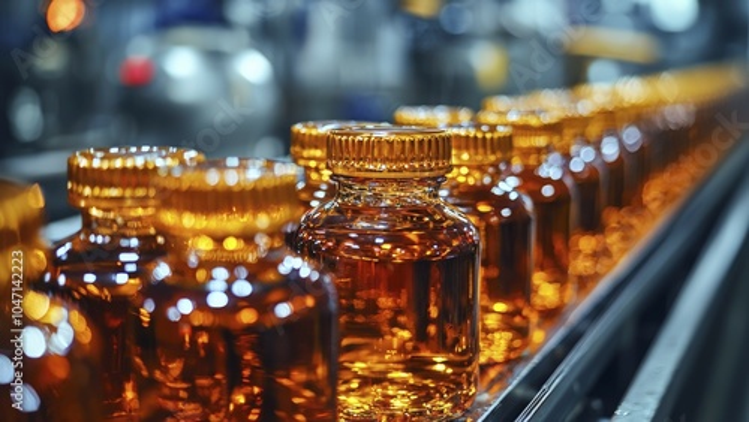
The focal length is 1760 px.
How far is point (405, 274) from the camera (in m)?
0.595
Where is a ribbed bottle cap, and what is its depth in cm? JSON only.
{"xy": [228, 198], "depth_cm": 49.6}
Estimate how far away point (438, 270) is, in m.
0.598
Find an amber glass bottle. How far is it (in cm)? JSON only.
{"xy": [495, 235], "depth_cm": 69.7}
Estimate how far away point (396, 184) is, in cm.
59.9
